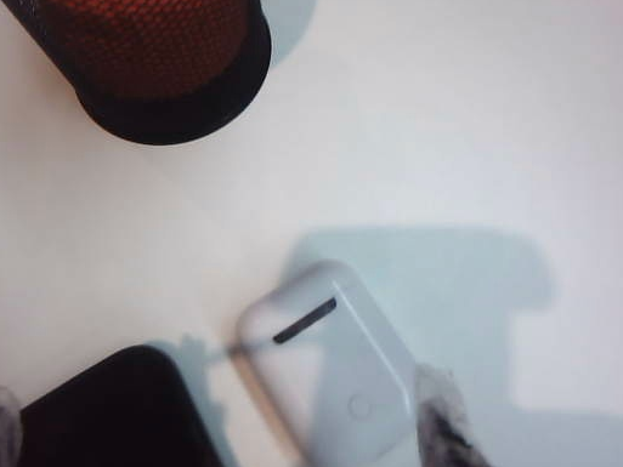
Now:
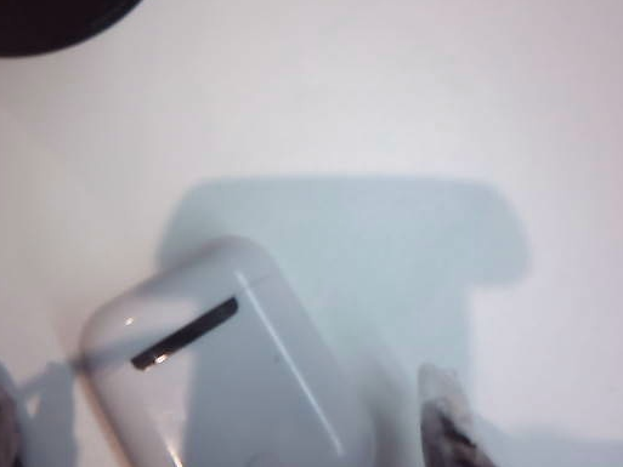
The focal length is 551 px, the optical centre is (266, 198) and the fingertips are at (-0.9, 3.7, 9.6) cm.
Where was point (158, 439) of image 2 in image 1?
[291, 389]
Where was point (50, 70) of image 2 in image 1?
[197, 151]
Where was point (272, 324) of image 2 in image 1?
[358, 315]
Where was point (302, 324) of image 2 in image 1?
[378, 315]
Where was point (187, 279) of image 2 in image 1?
[302, 288]
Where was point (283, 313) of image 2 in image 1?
[365, 308]
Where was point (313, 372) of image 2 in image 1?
[387, 346]
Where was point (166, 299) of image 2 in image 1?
[290, 300]
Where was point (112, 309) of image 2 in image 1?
[254, 308]
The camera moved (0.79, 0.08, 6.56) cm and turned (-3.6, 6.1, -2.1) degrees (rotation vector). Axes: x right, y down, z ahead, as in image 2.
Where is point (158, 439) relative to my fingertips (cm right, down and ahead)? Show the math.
Same point in image 1: (291, 389)
Lens distortion: small
With the camera's turn undone = (291, 389) rotated by (3.6, -6.1, 2.1) degrees = (226, 351)
Shift in y = 351 - 439 = -88 px
Pixels from centre = 351 - 198 = 153 px
Depth = (focal length · move down - pixels from centre · move ahead) / shift = (551 · 0.08 - 153 · 6.56) / (-88) = (44.08 - 1003.68) / (-88) = -959.6 / (-88) = 10.9 cm
Right of the camera = (x - centre x) · depth / focal length = (158 - 266) · 10.9 / 551 = -2.1 cm
Down from the camera = (y - centre y) · depth / focal length = (439 - 198) · 10.9 / 551 = 4.8 cm
Offset = (right, down, depth) - fingertips = (-2.1, 4.8, 10.9) - (-0.9, 3.7, 9.6) = (-1.2, 1.1, 1.3) cm
Between the fingers? maybe
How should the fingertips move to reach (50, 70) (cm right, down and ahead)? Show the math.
Same point in image 1: (197, 151)
Lens distortion: small
With the camera's turn undone = (197, 151) rotated by (3.6, -6.1, 2.1) degrees = (138, 111)
Shift in x = 138 - 50 = 88 px
Pixels from centre = 138 - 266 = -128 px
Depth = (focal length · move right - pixels from centre · move ahead) / shift = (551 · 0.79 - (-128) · 6.56) / 88 = (435.29 - (-839.68)) / 88 = 1274.97 / 88 = 14.5 cm
Right of the camera = (x - centre x) · depth / focal length = (50 - 266) · 14.5 / 551 = -5.7 cm
Down from the camera = (y - centre y) · depth / focal length = (70 - 198) · 14.5 / 551 = -3.4 cm
Offset = (right, down, depth) - fingertips = (-5.7, -3.4, 14.5) - (-0.9, 3.7, 9.6) = (-4.8, -7.1, 4.9) cm
Between the fingers? no
